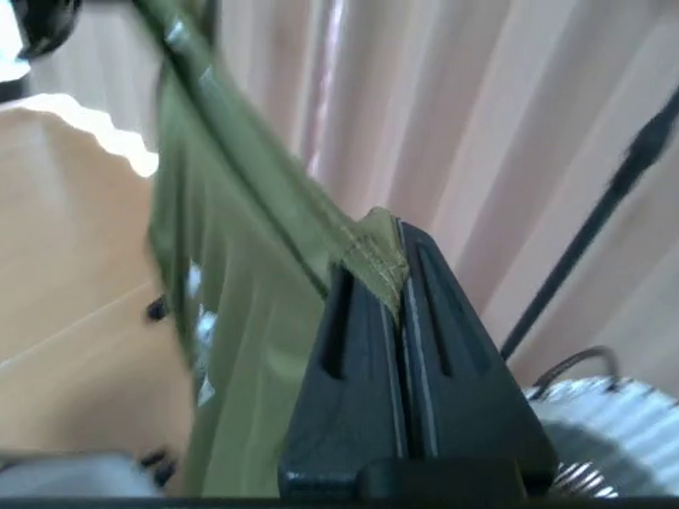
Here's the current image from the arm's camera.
Estimate the distance from the camera to the spot at pixel (x=249, y=86).
Answer:
The distance between the lens and the spot at pixel (x=249, y=86) is 108.7 centimeters.
Compute the depth of the spot at pixel (x=51, y=407) in camera coordinates.
Answer:
The spot at pixel (x=51, y=407) is at a depth of 99.1 centimeters.
Depth-wise, the spot at pixel (x=6, y=246) or the spot at pixel (x=352, y=176): which comes first?
Answer:
Looking at the spot at pixel (x=6, y=246) and the spot at pixel (x=352, y=176), what sits nearer the lens is the spot at pixel (x=352, y=176).
What's the camera depth reading for the spot at pixel (x=473, y=192)?
Answer:
The spot at pixel (x=473, y=192) lies at roughly 86.3 centimeters from the camera.
